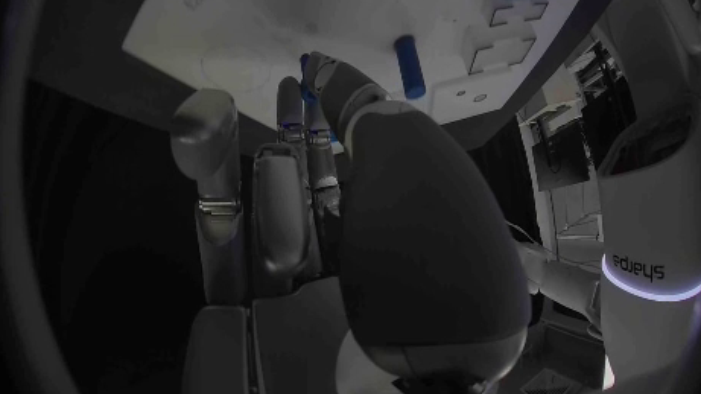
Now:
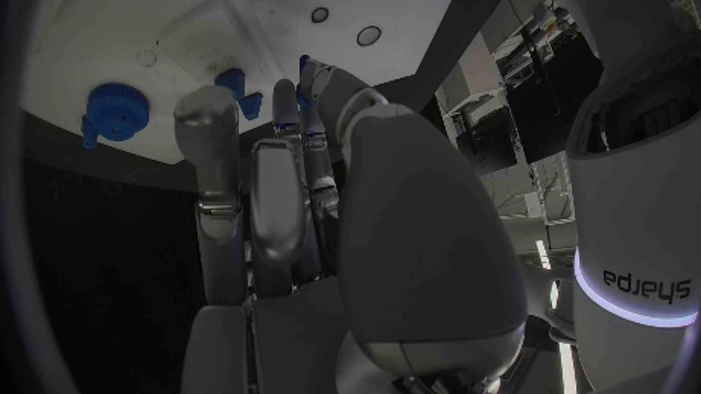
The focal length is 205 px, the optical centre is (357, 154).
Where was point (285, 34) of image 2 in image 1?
[441, 98]
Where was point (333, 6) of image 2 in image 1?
[467, 88]
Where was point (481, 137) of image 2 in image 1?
[556, 149]
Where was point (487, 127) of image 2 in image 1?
[563, 138]
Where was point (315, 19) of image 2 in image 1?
[458, 92]
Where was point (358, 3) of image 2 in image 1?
[479, 86]
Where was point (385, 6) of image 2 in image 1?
[491, 85]
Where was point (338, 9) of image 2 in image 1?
[469, 89]
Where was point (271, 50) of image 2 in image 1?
[431, 104]
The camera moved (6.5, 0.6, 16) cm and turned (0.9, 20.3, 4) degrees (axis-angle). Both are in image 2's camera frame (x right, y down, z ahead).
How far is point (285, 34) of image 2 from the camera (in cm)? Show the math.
Same point in image 1: (441, 98)
Lens distortion: too large to triangulate
Depth: about 13.2 cm
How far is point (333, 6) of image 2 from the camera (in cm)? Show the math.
Same point in image 1: (467, 88)
Lens distortion: too large to triangulate
Depth: about 12.6 cm
